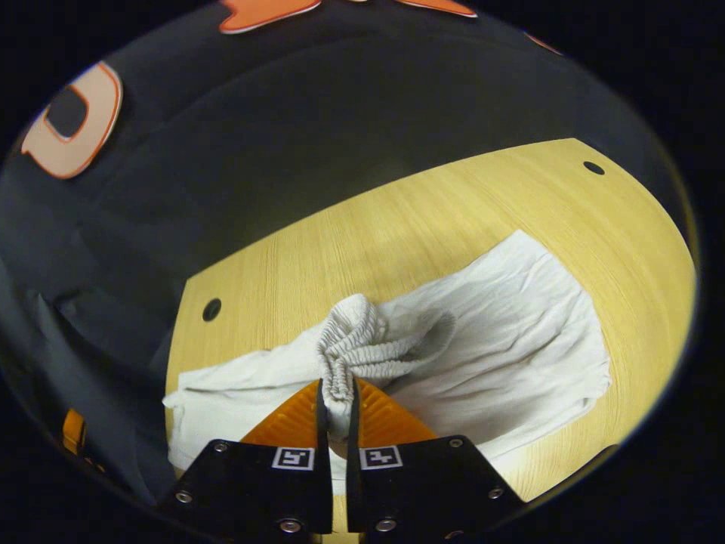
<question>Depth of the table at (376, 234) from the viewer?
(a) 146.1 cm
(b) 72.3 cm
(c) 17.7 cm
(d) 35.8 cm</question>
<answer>d</answer>
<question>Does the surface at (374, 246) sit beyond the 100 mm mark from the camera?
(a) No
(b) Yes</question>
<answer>b</answer>
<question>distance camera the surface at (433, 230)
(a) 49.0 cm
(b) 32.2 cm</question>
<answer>b</answer>
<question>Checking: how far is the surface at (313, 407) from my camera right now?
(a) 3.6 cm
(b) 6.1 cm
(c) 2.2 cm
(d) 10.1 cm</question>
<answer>d</answer>
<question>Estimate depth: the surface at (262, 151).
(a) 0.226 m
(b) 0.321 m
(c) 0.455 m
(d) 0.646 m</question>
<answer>b</answer>
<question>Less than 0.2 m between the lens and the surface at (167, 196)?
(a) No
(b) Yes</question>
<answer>a</answer>
